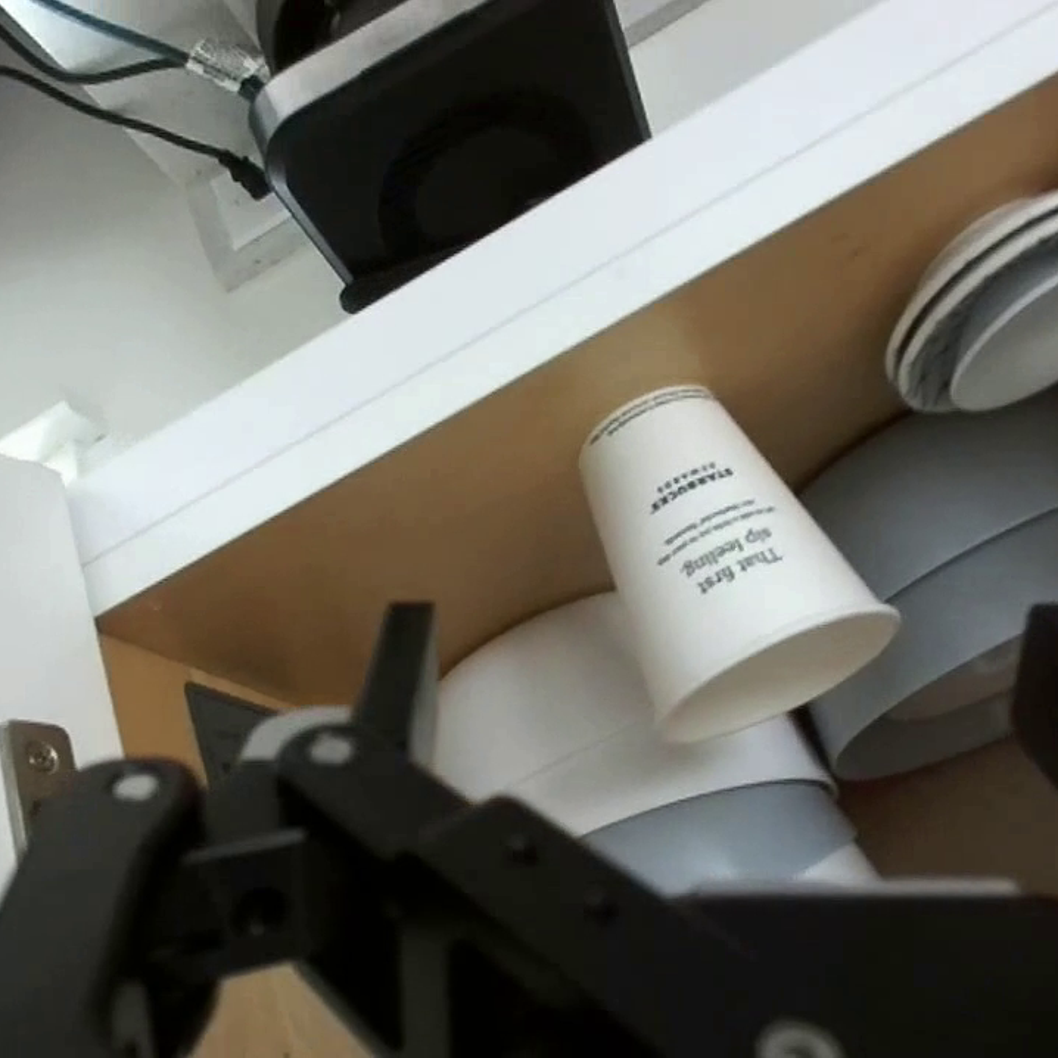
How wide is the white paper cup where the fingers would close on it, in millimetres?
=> 65 millimeters
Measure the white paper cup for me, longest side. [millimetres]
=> 112 millimeters
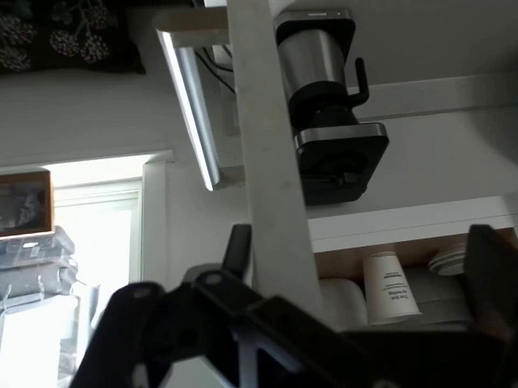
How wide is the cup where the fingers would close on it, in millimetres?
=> 63 millimeters
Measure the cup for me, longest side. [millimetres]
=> 100 millimeters
